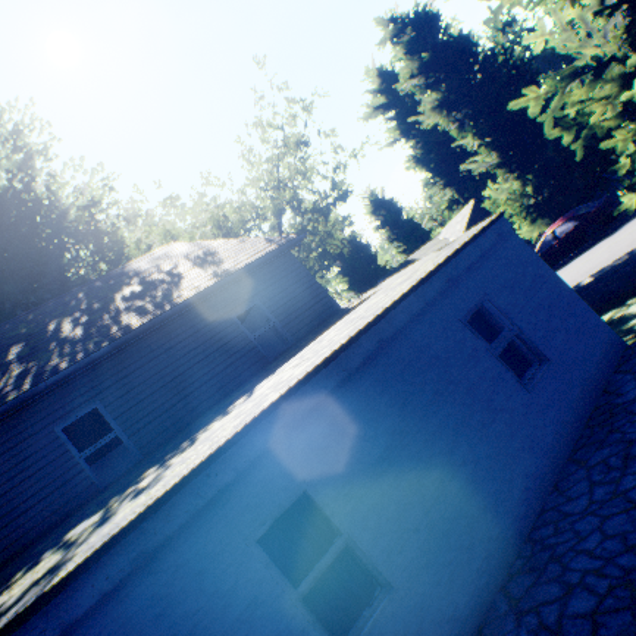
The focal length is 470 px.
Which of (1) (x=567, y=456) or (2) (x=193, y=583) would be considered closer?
(2) (x=193, y=583)

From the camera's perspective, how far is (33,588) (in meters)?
3.95

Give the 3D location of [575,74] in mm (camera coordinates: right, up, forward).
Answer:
(4385, 4196, 9181)

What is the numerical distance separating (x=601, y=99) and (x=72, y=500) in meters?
12.7

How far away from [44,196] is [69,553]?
1152 inches

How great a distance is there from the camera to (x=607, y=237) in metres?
21.6

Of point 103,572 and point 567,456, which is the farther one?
point 567,456

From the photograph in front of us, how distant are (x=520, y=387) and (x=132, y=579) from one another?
6.28 meters

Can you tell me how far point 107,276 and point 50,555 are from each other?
42.2ft

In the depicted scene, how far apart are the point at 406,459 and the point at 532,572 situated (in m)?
1.85

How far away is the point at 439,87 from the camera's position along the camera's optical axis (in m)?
27.8

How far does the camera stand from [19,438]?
27.5 feet

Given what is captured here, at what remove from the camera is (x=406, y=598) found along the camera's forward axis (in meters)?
5.16

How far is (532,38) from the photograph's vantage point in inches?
315

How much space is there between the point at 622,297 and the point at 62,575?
13098 millimetres

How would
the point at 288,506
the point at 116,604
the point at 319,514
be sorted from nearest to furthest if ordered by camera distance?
the point at 116,604 → the point at 288,506 → the point at 319,514

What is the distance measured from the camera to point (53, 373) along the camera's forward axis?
9064mm

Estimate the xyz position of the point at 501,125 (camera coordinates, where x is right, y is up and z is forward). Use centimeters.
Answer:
(893, 948, 2564)

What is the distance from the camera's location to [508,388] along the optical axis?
25.1 ft

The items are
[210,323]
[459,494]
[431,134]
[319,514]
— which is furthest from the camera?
[431,134]

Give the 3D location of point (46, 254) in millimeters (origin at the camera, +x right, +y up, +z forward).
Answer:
(-12927, 2984, 21125)

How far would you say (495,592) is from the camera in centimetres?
571
